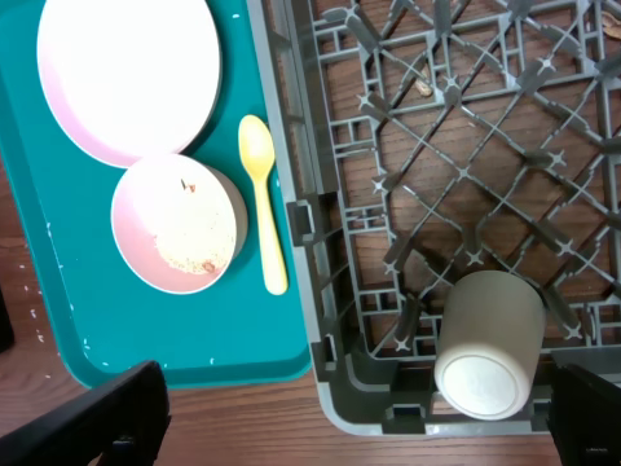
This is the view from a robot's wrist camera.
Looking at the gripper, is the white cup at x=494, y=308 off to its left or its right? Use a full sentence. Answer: The white cup at x=494, y=308 is positioned to the gripper's right.
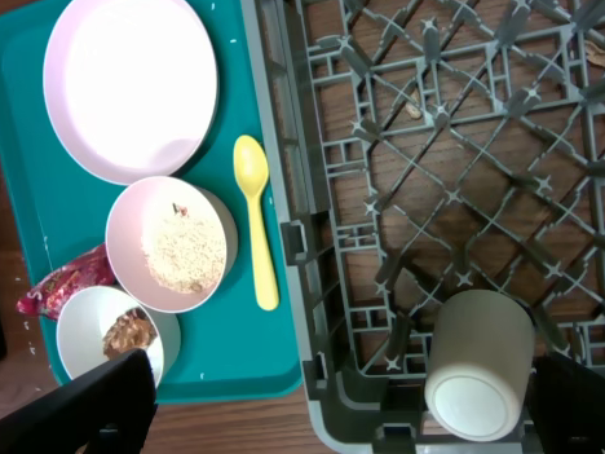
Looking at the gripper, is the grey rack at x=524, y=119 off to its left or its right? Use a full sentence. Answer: The grey rack at x=524, y=119 is positioned to the gripper's right.
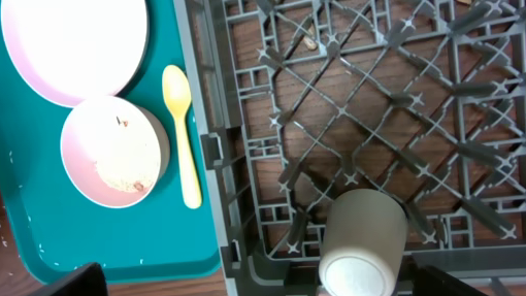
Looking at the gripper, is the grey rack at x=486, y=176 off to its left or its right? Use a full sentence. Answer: The grey rack at x=486, y=176 is positioned to the gripper's right.
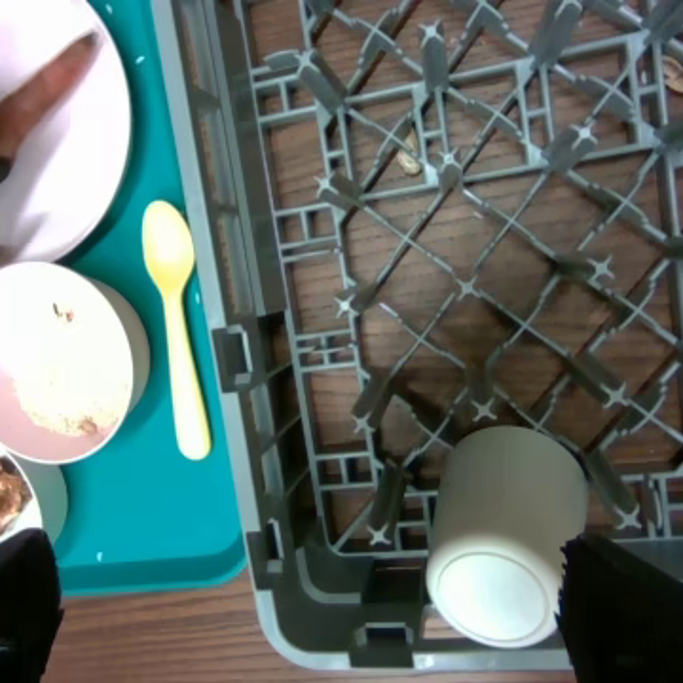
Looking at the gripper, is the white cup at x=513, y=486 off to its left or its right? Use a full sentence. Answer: The white cup at x=513, y=486 is positioned to the gripper's right.
